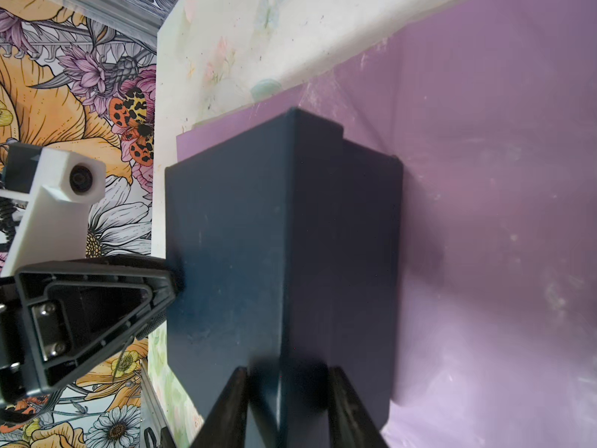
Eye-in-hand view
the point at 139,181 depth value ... 57.3 cm.
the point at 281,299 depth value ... 7.3 cm.
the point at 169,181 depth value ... 16.2 cm.
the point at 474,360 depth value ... 11.6 cm.
